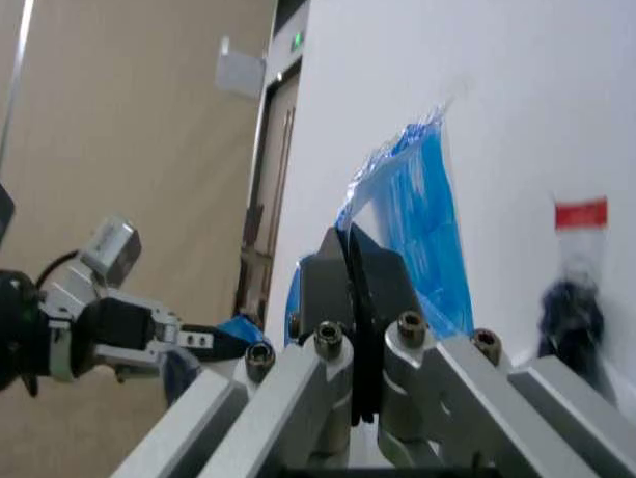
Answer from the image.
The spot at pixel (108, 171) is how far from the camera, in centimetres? It's 187.9 cm away.
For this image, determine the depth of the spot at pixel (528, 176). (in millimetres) 448 mm, roughly.
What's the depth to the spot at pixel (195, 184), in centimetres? Close to 207.3 cm.
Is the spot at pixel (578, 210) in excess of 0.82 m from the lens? no
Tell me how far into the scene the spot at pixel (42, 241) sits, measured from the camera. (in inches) Roughly 69.6 in from the viewpoint.
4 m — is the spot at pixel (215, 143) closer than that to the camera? yes
